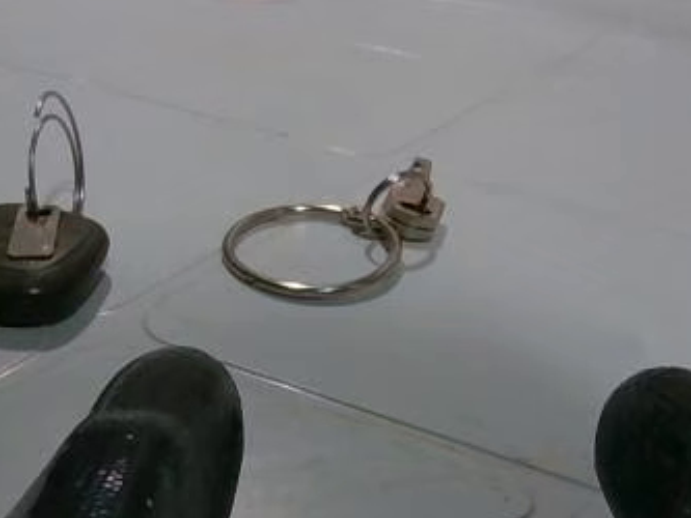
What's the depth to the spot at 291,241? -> around 23.0 cm
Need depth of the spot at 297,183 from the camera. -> around 26.3 cm
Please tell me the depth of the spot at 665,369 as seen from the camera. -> around 9.8 cm
